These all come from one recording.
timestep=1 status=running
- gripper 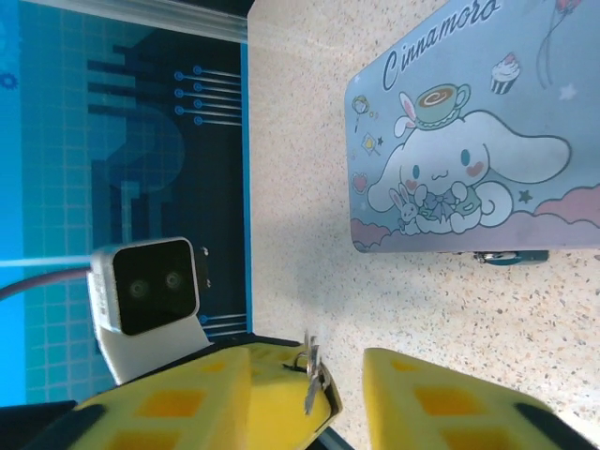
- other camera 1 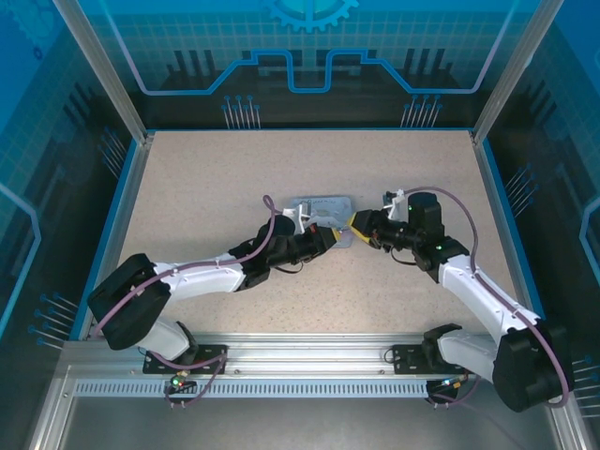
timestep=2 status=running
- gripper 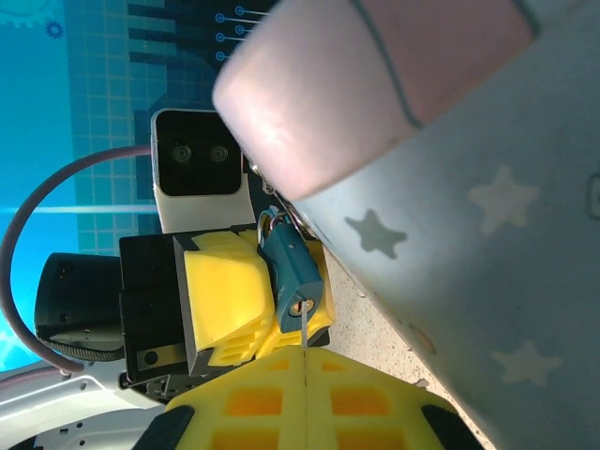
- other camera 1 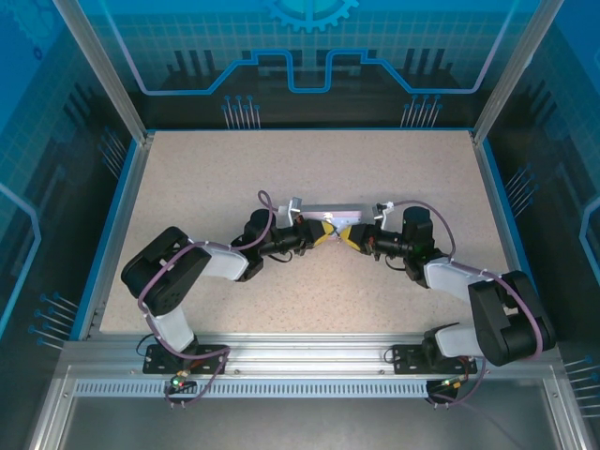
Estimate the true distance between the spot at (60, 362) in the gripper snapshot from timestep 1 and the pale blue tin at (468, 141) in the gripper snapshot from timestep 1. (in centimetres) 78.3 cm
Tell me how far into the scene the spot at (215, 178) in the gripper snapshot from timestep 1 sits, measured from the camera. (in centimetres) 80.9 cm
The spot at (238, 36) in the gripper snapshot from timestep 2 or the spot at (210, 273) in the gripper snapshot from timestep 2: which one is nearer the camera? the spot at (210, 273) in the gripper snapshot from timestep 2
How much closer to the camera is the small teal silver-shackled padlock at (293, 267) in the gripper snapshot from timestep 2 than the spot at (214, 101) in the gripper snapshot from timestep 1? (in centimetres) 69.6 cm
